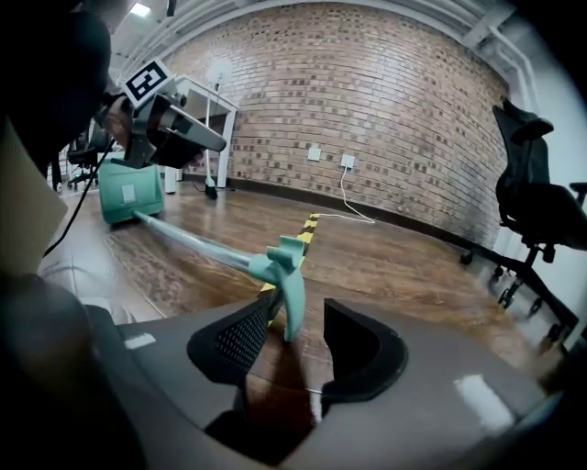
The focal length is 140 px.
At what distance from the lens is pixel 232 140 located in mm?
1072

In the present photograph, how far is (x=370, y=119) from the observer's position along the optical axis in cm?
78.3

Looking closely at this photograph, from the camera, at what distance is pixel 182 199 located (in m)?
0.613

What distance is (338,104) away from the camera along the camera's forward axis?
2.615ft

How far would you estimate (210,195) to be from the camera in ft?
2.313

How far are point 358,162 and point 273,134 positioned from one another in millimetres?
700

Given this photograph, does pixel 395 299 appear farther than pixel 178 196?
No

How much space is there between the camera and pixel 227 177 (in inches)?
46.88

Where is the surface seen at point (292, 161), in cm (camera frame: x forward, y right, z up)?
(102.1, -2.4, 54.4)

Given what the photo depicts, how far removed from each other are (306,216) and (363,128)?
0.818 meters

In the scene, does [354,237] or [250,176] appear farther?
[250,176]

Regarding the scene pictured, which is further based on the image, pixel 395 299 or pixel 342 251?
pixel 342 251

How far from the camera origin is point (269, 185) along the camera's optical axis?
112.0 centimetres

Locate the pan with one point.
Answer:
(129, 192)

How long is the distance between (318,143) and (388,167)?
55.4 centimetres

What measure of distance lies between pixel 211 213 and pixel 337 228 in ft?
1.743

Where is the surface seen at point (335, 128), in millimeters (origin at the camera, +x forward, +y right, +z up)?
(867, 297, 757)

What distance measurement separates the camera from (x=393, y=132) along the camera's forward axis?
768 millimetres
